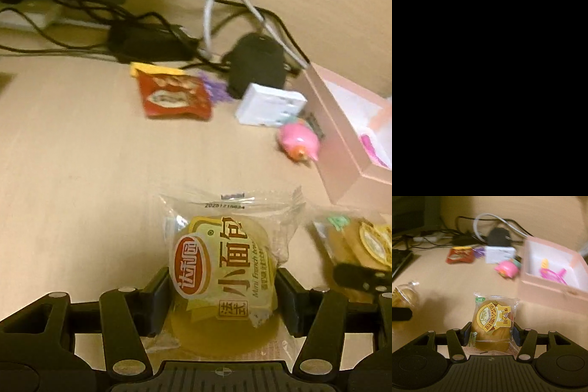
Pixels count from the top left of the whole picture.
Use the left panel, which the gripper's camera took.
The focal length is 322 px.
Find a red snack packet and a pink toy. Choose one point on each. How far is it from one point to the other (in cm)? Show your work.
Red snack packet: pixel (174, 99), depth ≈ 31.1 cm
Pink toy: pixel (300, 140), depth ≈ 33.3 cm
Difference in the image plane ≈ 13.6 cm
Depth difference = 33.3 − 31.1 = 2.2 cm
Total distance = √(difference in the image plane² + depth difference²) = √(13.6² + 2.2²) = 13.8 cm
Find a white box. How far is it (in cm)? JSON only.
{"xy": [270, 102], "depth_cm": 34.6}
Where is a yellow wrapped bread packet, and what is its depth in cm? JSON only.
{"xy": [225, 271], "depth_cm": 13.0}
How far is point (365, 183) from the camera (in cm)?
31.7
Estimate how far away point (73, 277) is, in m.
0.184
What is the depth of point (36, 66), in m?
0.285
